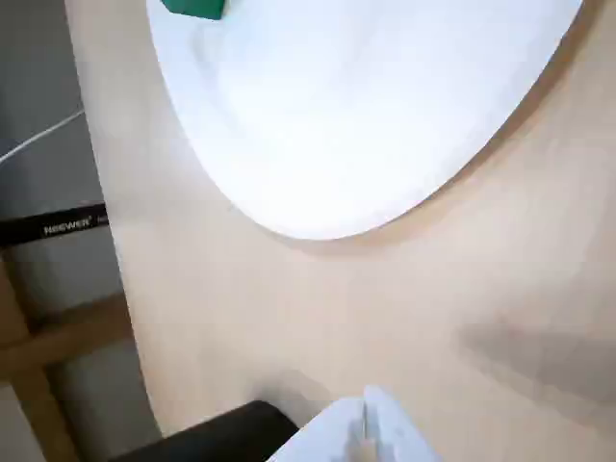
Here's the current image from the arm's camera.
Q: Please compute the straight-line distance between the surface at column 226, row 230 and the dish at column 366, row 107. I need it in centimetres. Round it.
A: ~10 centimetres
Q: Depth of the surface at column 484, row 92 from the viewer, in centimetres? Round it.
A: Close to 8 centimetres.
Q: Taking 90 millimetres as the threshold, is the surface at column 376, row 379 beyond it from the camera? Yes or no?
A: yes
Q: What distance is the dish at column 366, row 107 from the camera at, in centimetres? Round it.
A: I'd estimate 10 centimetres.
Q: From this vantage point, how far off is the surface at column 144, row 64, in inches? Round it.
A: It's roughly 7 inches from the lens.
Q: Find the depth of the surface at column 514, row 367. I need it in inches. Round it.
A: 4 inches, roughly.
